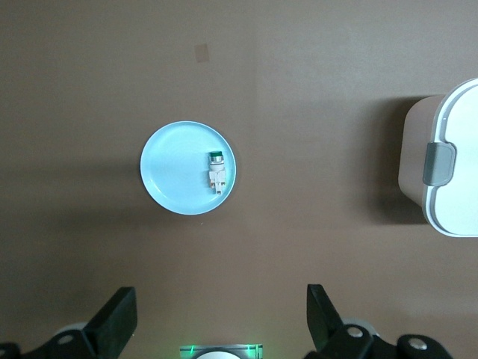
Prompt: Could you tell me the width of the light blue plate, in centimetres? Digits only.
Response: 18.5

